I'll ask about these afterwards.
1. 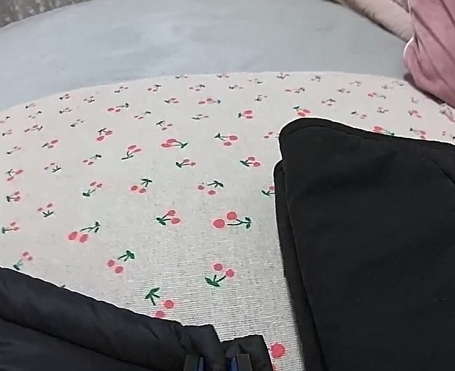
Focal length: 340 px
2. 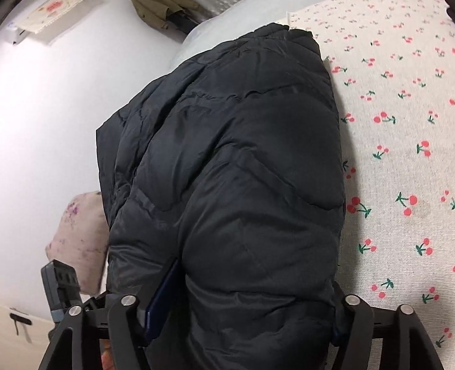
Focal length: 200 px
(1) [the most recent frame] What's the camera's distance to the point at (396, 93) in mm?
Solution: 109 mm
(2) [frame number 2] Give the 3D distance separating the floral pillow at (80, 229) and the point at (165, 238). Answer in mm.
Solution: 608 mm
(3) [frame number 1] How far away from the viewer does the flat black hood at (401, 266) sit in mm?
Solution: 119 mm
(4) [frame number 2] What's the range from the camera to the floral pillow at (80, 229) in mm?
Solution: 517 mm
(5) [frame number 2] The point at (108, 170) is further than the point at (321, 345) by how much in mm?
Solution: 135 mm
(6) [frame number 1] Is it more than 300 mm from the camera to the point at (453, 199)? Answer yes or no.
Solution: No
